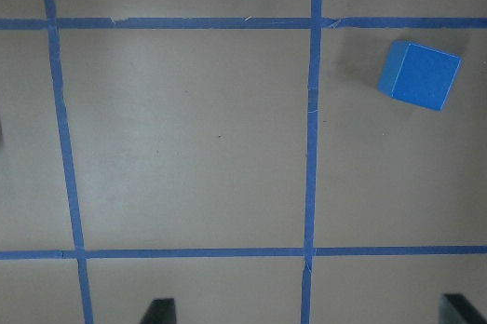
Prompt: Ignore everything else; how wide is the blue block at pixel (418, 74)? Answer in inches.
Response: 2.5 inches

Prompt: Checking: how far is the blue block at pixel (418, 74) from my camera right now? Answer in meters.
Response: 0.370 meters

